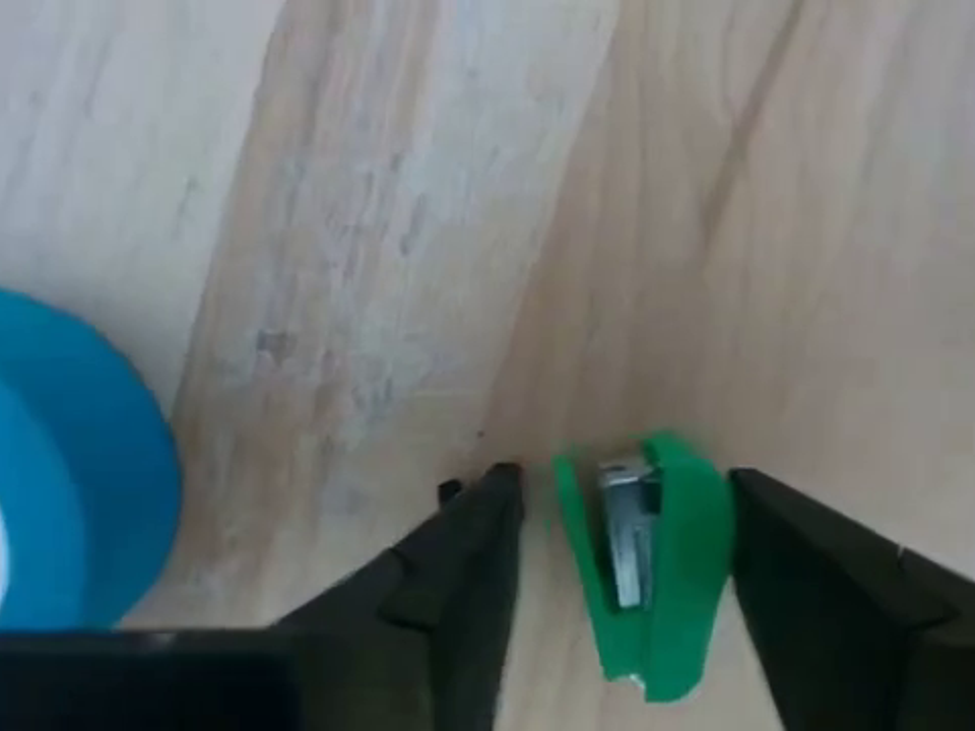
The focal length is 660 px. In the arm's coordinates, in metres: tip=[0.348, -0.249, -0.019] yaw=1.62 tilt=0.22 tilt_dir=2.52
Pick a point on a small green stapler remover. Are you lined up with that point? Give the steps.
Small green stapler remover: at (642, 553)
Spot straight below the gripper: (616, 488)
Gap right in the picture ≈ -0.001 m
Gap up in the picture ≈ -0.002 m
Picture right, in the arm's axes = (cos(yaw), sin(yaw)) = (cos(1.62), sin(1.62)) = (-0.049, 0.999)
Picture up, in the arm's axes = (-sin(yaw), cos(yaw)) = (-0.999, -0.049)
Move = gap right × picture right + gap up × picture up = -0.001 × (-0.049, 0.999) + (-0.002) × (-0.999, -0.049) = (0.002, -0.001) m
Target = tip + move = (0.348, -0.249) + (0.002, -0.001) = (0.350, -0.250) m
Distance to move = √(0.002² + (-0.001)²) = 0.002 m
Lined up (within 0.02 m)? 0.002 < 0.02, so yes
